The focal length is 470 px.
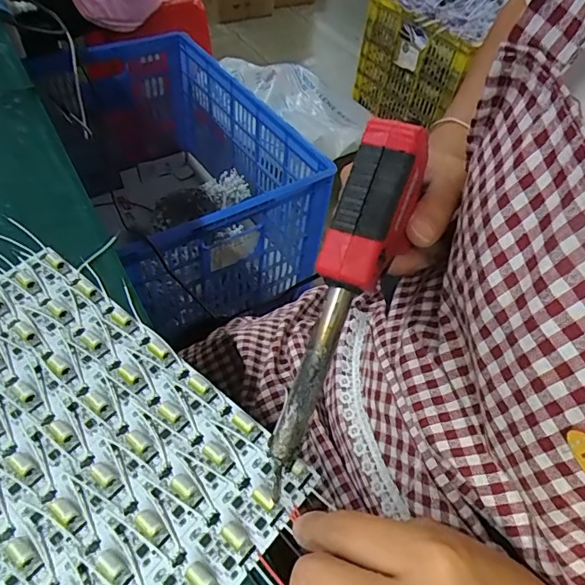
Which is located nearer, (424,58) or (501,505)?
(501,505)

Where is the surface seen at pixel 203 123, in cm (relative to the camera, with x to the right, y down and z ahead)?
(-25.6, -48.5, 134.7)

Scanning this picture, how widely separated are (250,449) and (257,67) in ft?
4.20

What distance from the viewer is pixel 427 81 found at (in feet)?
4.84

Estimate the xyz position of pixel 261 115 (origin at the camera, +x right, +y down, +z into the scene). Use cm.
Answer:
(-6.9, -39.5, 104.2)

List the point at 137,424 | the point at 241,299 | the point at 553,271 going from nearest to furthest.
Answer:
the point at 553,271 < the point at 137,424 < the point at 241,299

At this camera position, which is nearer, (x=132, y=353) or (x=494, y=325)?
(x=494, y=325)

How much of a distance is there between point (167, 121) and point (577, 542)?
4.549ft

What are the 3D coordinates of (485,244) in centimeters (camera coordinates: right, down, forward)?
(8.5, -2.1, 20.6)

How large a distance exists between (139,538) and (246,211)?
0.64 metres

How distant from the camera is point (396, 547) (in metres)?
0.17

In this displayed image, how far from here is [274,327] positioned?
46.6 cm

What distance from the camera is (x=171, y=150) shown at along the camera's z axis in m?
1.38

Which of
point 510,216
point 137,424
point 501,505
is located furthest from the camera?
point 137,424

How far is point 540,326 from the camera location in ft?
0.59

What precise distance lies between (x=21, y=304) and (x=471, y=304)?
0.889 feet

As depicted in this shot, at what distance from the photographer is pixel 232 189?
112.5cm

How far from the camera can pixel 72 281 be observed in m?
0.32

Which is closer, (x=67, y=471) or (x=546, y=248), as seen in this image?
(x=546, y=248)

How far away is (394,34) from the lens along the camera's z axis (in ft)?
4.94

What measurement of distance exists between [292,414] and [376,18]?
1623 millimetres

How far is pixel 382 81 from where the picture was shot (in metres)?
1.66

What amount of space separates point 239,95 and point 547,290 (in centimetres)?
100.7
